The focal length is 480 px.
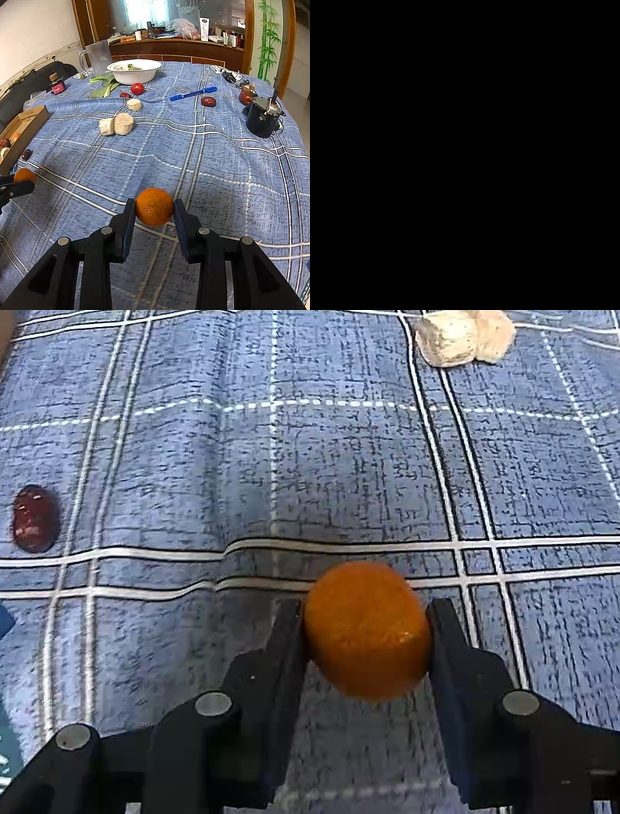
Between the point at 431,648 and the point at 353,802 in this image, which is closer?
the point at 431,648

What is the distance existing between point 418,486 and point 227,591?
0.085 m

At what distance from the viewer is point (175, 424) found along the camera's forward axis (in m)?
0.191

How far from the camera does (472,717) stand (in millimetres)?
75

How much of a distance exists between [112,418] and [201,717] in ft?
0.535

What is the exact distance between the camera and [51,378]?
0.673 ft

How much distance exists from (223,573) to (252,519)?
0.079ft

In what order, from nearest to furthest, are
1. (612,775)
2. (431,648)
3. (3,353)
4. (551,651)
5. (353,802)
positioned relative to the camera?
(612,775) → (431,648) → (353,802) → (551,651) → (3,353)

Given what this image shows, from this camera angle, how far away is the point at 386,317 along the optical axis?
0.757ft

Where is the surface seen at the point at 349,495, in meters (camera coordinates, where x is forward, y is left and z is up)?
(0.182, -0.015, 0.026)

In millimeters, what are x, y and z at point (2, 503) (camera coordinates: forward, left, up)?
(174, 135, 19)

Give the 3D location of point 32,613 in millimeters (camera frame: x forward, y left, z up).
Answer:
(155, 104, -23)

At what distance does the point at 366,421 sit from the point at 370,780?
0.145 meters

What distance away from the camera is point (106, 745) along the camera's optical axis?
77 mm

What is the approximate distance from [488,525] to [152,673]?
13.8cm

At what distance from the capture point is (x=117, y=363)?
0.689ft

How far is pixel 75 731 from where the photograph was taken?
0.245 ft

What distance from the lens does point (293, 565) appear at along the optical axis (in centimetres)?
16.9

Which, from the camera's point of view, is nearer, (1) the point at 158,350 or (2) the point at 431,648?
(2) the point at 431,648

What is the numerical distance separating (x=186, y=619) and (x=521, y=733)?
0.118m

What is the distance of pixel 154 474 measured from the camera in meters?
0.181

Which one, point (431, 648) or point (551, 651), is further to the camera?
point (551, 651)

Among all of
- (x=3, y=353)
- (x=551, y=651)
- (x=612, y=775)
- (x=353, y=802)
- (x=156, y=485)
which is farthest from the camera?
(x=3, y=353)
